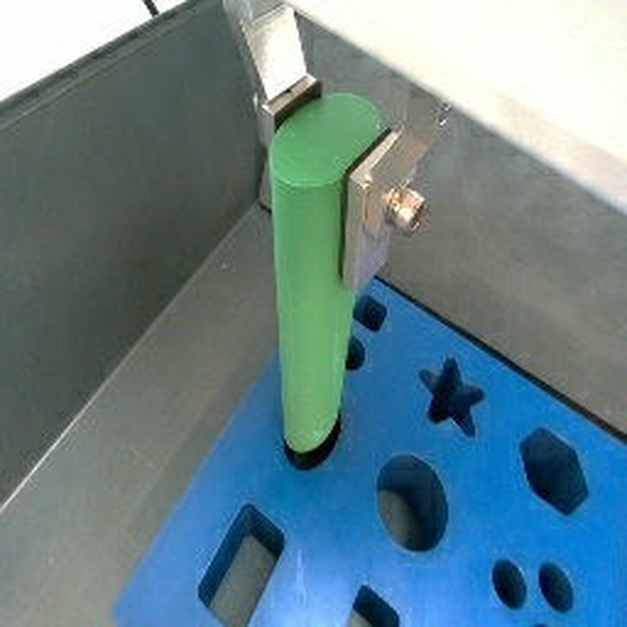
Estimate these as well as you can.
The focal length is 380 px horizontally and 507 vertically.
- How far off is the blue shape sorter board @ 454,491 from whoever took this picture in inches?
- 9.0 in
